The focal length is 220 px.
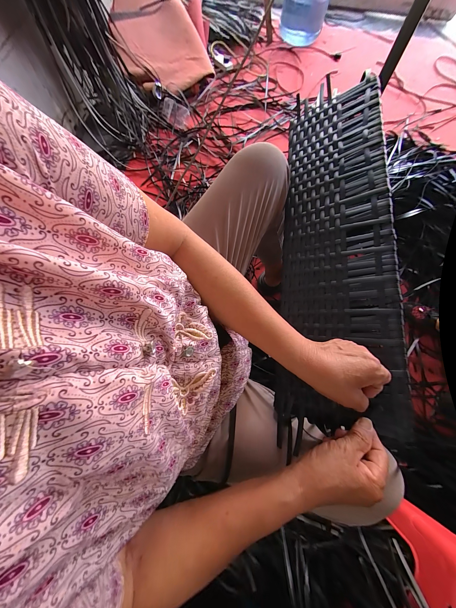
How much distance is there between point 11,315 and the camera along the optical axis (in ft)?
0.366

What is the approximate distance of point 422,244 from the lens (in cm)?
87.9

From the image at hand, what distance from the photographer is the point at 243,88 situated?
118.8 cm

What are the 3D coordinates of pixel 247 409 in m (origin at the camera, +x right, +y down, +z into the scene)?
(0.035, 0.186, 0.382)

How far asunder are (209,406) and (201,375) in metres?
0.052

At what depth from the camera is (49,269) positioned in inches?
4.58

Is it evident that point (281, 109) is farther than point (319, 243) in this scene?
Yes

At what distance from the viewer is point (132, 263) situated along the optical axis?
0.180 metres

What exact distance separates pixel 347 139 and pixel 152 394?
58.2cm

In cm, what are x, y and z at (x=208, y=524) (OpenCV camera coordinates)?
(-2.2, 24.7, 24.2)

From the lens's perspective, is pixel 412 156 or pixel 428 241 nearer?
pixel 428 241

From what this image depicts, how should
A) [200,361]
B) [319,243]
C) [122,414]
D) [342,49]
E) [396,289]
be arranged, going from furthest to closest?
[342,49] > [319,243] > [396,289] > [200,361] > [122,414]

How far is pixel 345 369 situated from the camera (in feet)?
0.846

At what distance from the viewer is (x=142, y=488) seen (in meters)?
0.181

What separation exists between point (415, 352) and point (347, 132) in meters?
0.783

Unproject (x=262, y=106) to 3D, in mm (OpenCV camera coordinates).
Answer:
(181, -1045, 1144)

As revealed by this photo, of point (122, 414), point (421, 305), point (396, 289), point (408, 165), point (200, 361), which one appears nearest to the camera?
point (122, 414)

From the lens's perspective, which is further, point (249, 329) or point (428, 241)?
point (428, 241)

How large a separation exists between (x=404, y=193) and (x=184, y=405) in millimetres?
1227

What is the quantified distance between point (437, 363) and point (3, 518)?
1.147 m

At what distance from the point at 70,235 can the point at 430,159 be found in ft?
5.068

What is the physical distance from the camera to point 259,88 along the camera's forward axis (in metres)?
1.203

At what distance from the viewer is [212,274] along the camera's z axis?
26.0cm
